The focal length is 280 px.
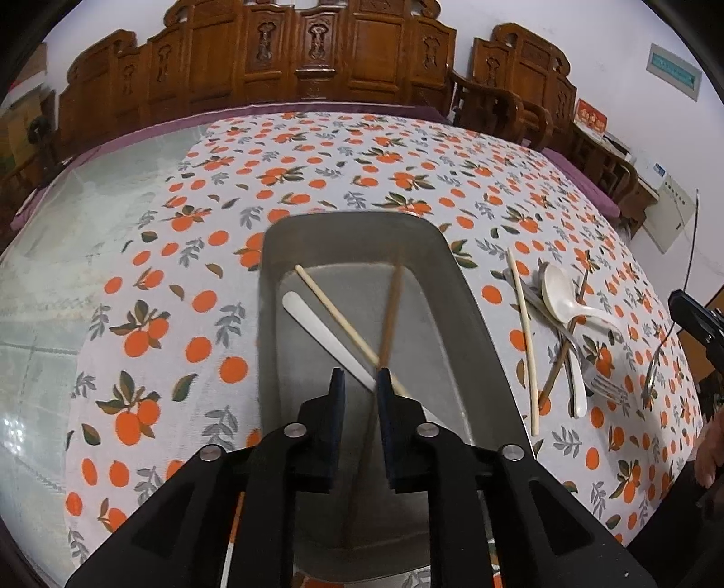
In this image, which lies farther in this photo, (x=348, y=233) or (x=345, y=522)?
(x=348, y=233)

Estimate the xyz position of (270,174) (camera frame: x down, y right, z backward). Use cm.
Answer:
(-16.8, -11.4, -31.0)

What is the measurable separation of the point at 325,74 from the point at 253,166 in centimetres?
93.2

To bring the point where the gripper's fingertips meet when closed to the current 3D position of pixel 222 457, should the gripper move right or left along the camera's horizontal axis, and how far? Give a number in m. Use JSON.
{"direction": "left", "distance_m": 0.039}

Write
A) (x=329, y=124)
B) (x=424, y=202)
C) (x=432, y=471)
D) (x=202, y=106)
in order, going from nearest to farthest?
(x=432, y=471), (x=424, y=202), (x=329, y=124), (x=202, y=106)

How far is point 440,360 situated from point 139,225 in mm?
347

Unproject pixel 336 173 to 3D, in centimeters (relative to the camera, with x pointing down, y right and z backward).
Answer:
(-17.0, -3.1, -32.2)

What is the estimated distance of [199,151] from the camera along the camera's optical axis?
351mm

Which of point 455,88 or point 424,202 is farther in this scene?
point 455,88

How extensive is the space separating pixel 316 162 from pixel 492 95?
0.76 m

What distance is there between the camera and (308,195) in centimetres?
28.7

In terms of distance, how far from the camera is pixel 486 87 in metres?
0.65

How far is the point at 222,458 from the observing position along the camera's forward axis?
6.3 cm

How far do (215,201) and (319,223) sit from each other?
17.1 centimetres

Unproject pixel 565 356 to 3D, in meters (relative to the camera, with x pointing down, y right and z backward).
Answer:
(0.045, 0.188, -0.203)

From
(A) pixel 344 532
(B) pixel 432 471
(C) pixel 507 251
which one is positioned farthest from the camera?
(C) pixel 507 251

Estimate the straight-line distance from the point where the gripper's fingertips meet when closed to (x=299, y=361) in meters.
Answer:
0.06

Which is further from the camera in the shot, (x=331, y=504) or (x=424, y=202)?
(x=424, y=202)

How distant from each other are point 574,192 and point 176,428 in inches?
30.75

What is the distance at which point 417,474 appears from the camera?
0.06 m

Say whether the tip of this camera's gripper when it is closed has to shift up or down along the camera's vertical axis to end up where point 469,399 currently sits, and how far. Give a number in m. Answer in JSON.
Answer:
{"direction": "down", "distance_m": 0.026}

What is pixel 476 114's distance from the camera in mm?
757

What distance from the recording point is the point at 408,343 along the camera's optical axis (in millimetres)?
194

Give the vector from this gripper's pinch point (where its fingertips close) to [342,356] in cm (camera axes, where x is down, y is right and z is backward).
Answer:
(-0.3, -1.2, -4.9)

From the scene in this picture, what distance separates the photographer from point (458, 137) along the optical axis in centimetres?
49.0

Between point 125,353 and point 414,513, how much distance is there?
23.5 centimetres

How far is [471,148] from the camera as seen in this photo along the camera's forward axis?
1.521 ft
